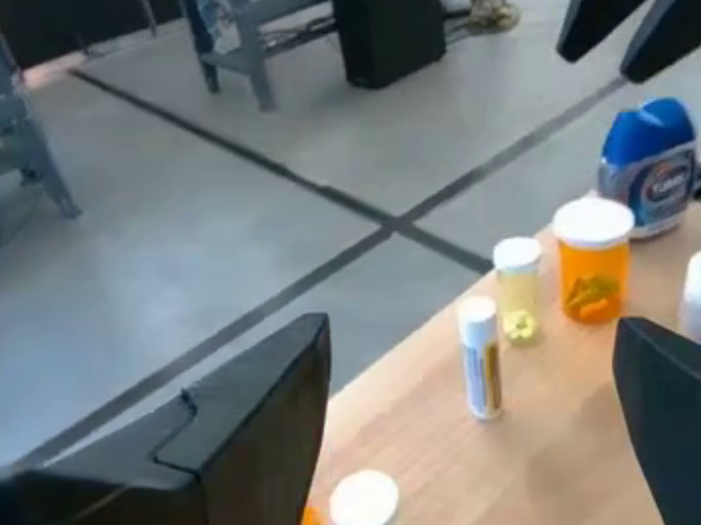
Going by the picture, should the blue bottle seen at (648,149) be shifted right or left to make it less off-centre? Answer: left
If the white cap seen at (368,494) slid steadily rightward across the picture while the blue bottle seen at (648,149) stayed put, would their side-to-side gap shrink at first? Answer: yes
